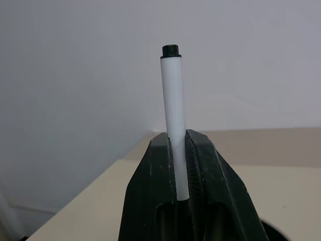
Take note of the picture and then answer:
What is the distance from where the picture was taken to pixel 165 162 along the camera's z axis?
0.235 feet

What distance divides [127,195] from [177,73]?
55 mm

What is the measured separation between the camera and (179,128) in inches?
3.71

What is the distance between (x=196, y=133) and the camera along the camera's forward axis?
89 millimetres

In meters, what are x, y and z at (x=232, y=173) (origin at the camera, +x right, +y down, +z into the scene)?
(0.023, 0.017, 0.066)

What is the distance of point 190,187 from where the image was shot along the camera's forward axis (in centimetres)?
7.5

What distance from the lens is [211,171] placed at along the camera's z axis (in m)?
0.07

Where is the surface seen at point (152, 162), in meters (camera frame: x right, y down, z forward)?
(-0.003, 0.014, 0.073)

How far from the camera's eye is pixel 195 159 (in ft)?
0.23

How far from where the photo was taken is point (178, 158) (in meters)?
0.10

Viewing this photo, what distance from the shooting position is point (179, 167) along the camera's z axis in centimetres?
9.5

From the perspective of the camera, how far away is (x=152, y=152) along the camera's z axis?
77 millimetres

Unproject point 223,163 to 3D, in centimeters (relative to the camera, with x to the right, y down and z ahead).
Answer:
(2.1, 1.4, 7.0)
